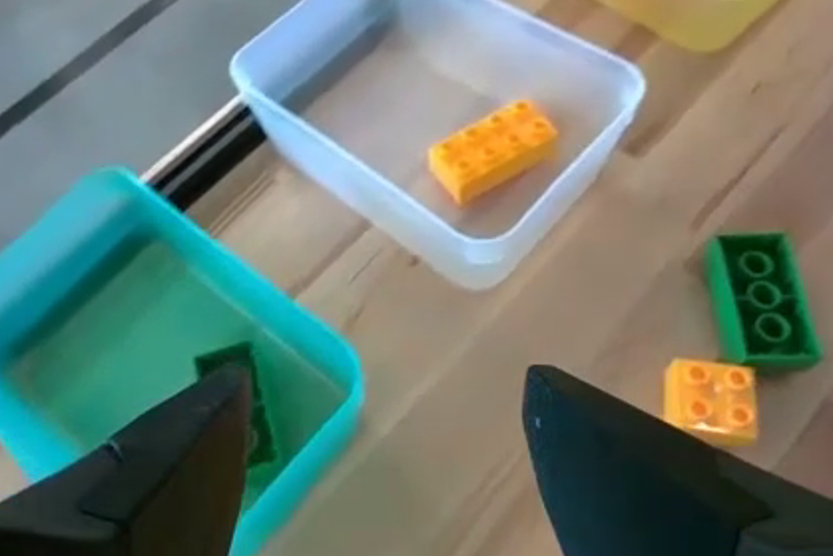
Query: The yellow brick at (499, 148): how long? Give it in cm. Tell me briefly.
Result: 7 centimeters end to end.
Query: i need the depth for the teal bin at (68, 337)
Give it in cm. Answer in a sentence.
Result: The teal bin at (68, 337) sits about 36 centimeters away.
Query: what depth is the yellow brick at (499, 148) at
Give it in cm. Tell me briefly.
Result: Close to 35 centimeters.
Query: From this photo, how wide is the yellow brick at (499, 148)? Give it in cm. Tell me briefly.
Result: Close to 4 centimeters.
